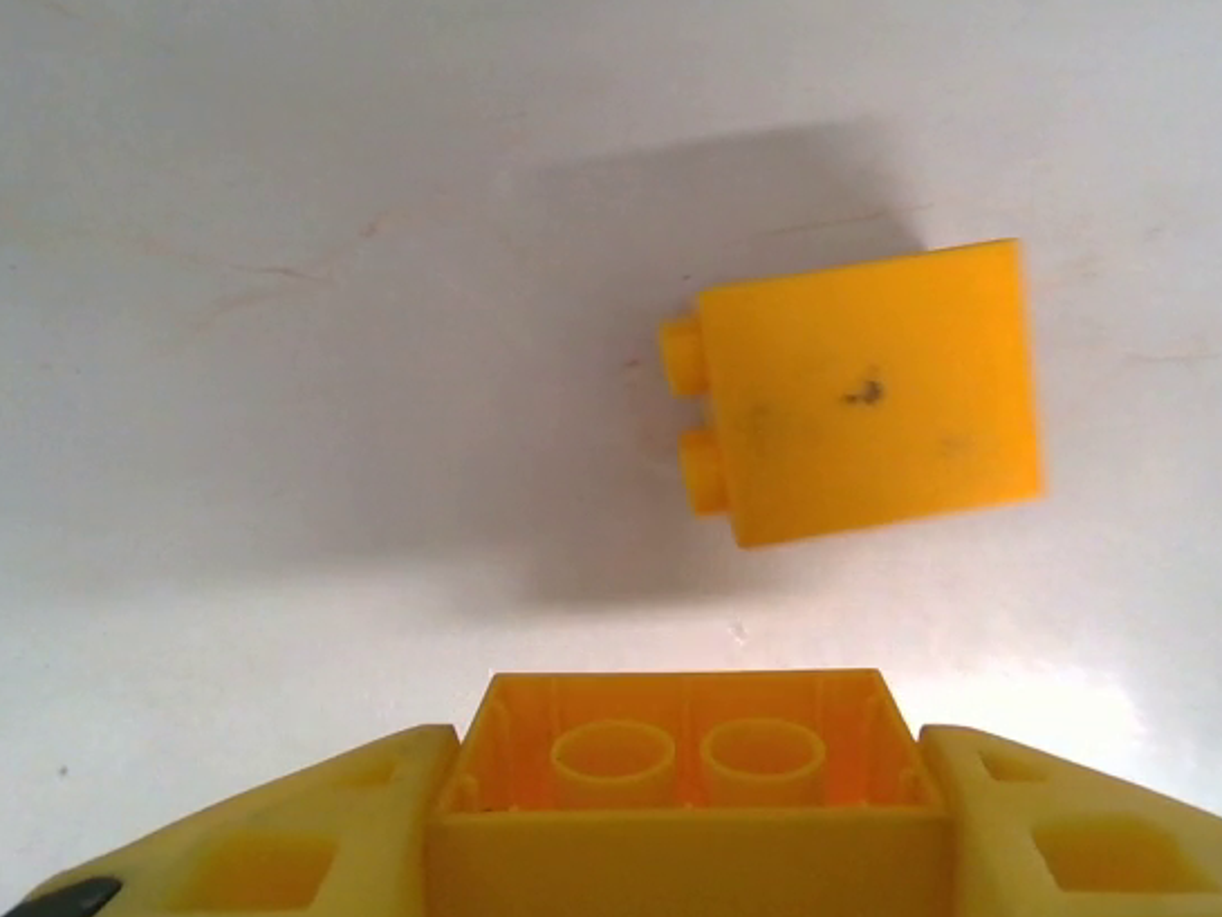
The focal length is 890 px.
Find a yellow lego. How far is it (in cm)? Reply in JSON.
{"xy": [868, 386], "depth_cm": 10.4}
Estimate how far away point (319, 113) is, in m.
0.13
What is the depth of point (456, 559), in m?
0.14
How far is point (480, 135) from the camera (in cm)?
12.8
